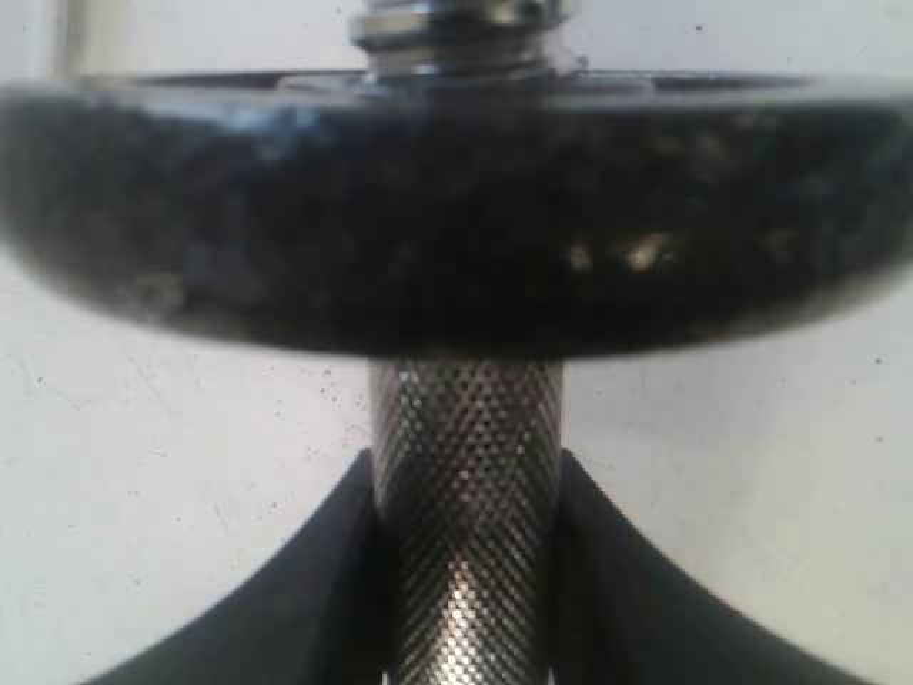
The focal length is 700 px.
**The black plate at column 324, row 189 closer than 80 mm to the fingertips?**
Yep

